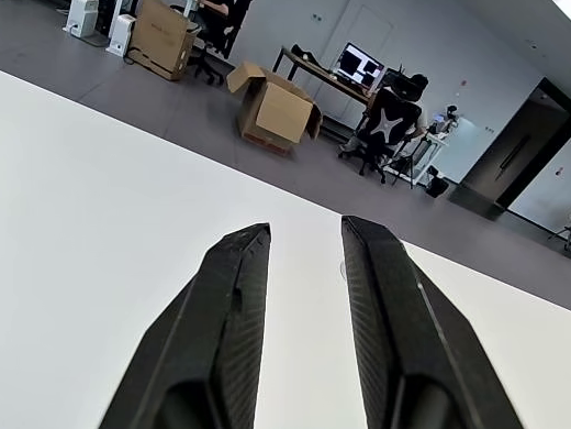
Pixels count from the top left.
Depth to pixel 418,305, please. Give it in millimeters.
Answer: 62 mm from the camera.
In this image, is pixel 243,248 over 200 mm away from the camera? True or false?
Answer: false
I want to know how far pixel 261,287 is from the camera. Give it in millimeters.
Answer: About 83 mm from the camera.
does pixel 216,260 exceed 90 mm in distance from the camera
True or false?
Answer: false
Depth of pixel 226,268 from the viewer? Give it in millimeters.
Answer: Depth: 70 mm.
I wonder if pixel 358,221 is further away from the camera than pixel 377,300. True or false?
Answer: true
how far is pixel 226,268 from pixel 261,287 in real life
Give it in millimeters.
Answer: Roughly 16 mm.
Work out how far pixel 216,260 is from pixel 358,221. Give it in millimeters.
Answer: ~38 mm
